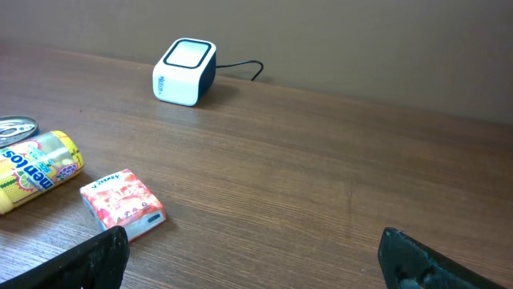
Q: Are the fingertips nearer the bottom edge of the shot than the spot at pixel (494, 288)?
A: No
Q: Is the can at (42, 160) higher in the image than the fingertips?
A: Yes
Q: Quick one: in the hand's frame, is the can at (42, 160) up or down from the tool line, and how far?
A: 0.055 m down
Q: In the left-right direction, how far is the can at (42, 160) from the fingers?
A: 0.220 m left
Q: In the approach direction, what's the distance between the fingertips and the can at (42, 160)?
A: About 0.161 m
